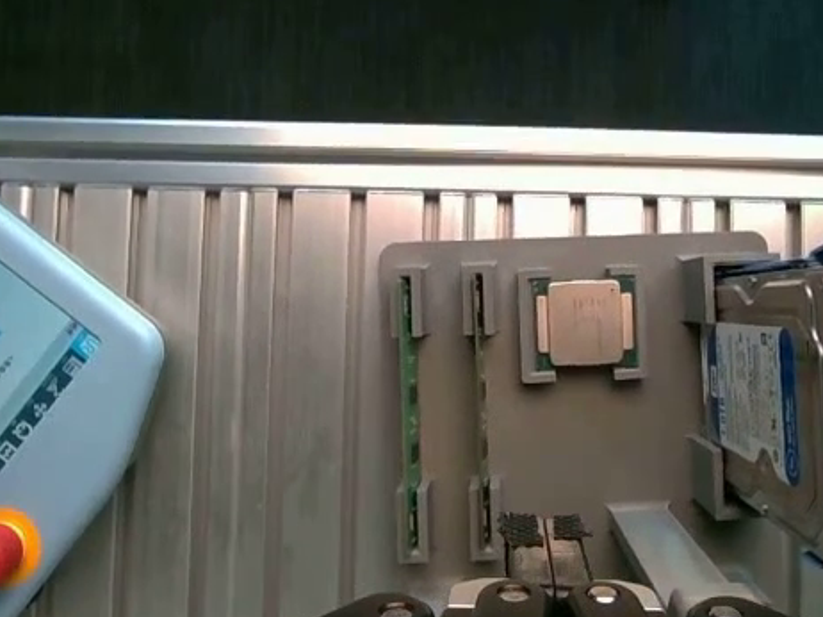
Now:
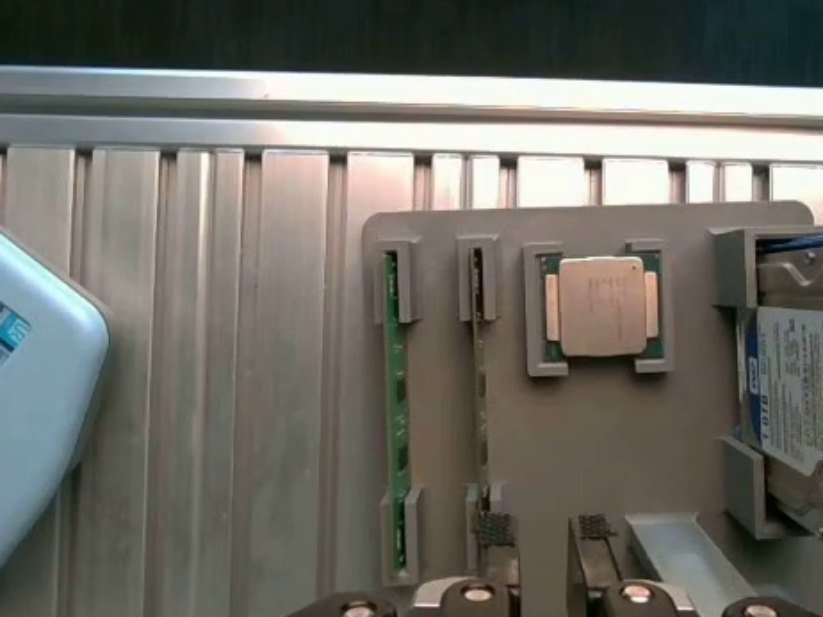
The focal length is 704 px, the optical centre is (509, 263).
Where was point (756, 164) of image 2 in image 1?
[718, 200]
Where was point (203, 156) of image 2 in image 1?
[242, 194]
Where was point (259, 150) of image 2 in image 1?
[290, 189]
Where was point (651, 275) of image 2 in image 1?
[626, 296]
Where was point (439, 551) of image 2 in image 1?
[446, 534]
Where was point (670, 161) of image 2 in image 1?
[644, 197]
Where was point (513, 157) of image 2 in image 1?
[509, 195]
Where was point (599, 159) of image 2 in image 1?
[583, 196]
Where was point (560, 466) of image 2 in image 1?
[550, 461]
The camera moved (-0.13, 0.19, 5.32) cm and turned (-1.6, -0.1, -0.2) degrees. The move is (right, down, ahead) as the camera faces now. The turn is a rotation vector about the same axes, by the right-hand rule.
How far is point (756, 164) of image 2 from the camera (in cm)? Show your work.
Same point in image 1: (718, 200)
Lens distortion: small
Corrected for the turn = (718, 200) rotated by (1.6, 0.1, 0.2) degrees = (720, 181)
Disparity in x = 720 - 756 = -36 px
Pixels from centre = 720 - 509 = 211 px
Depth = (focal length * move right - pixels from centre * move ahead) / disparity = (704 * (-0.13) - 211 * 5.32) / (-36) = (-91.52 - 1122.52) / (-36) = -1214.04 / (-36) = 33.7 cm
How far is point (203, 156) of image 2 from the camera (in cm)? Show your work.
Same point in image 1: (242, 194)
Lens distortion: small
Corrected for the turn = (242, 194) rotated by (1.6, 0.1, 0.2) degrees = (243, 173)
Disparity in x = 243 - 203 = 40 px
Pixels from centre = 243 - 509 = -266 px
Depth = (focal length * move right - pixels from centre * move ahead) / disparity = (704 * (-0.13) - (-266) * 5.32) / 40 = (-91.52 - (-1415.12)) / 40 = 1323.6 / 40 = 33.1 cm
